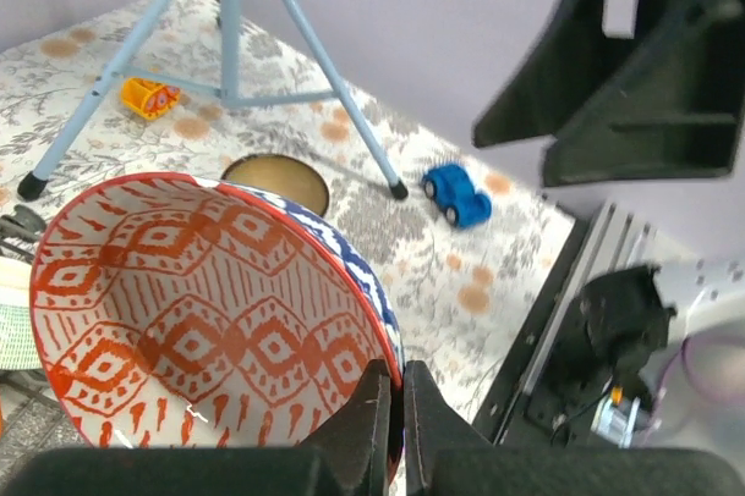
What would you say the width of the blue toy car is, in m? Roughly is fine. around 0.06 m
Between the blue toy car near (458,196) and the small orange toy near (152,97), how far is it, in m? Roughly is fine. around 0.38 m
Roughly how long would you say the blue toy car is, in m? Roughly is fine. around 0.10 m
